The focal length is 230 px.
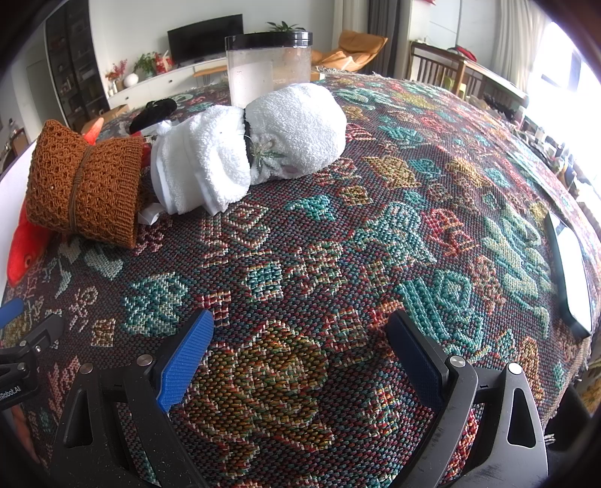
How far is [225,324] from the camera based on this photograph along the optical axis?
11.2cm

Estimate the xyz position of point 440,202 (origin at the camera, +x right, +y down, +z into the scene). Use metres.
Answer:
(0.121, -0.039, 0.168)

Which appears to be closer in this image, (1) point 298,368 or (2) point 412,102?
(1) point 298,368

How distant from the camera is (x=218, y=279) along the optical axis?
0.129 meters

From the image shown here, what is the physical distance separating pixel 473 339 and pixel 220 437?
14.2 centimetres

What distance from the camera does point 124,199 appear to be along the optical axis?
0.114 metres

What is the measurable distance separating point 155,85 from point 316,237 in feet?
9.683

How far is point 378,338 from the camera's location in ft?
0.345

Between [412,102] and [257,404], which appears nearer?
[257,404]

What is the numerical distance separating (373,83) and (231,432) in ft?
1.993

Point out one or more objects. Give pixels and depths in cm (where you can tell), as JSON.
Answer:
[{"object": "wooden dining table", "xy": [462, 65]}, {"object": "woven patterned cloth", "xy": [338, 244], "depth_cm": 14.2}]

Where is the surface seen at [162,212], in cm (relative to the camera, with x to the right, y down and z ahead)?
(-9.6, -2.6, 14.4)

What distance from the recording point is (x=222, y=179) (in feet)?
0.429

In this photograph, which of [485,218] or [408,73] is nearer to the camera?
[485,218]

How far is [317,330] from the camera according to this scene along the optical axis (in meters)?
0.110

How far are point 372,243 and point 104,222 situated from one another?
0.569 ft

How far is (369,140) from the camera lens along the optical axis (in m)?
0.225

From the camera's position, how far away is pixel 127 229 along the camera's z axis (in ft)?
0.399
